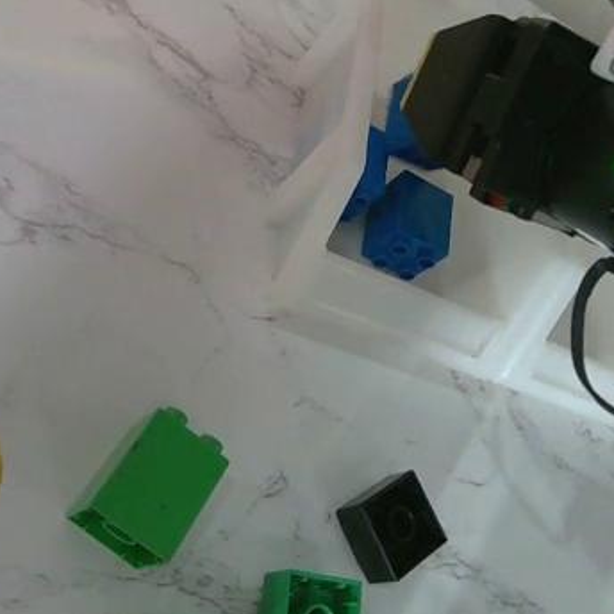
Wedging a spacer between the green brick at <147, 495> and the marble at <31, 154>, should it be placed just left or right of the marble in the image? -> right
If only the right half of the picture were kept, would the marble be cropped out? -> yes
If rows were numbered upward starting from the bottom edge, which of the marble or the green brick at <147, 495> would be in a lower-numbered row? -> the green brick
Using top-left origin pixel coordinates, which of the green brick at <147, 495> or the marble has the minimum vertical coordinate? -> the marble
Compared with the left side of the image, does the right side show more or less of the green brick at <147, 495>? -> less
